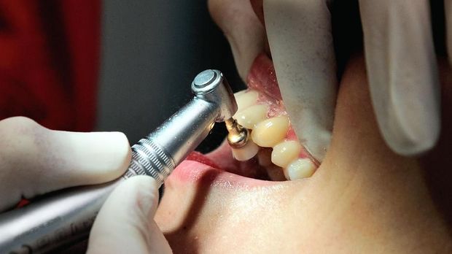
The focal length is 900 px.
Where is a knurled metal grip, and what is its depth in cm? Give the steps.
Location: (149, 161)
Edges: (132, 153), (171, 171)
Span in the image = sqrt((171 - 132)^2 + (171 - 153)^2) = 43 px
True span: about 1.7 cm
Distance from the camera = focal length * true span / span in the image = 900 * 1.7 / 43 = 35.6 cm
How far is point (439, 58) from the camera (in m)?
0.32
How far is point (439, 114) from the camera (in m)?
0.31
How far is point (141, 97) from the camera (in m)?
0.49
